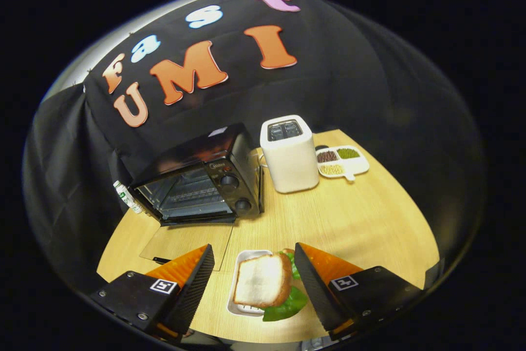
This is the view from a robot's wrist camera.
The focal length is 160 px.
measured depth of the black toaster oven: 47.7 centimeters
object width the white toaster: 10.3 centimeters
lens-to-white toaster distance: 31.5 centimeters
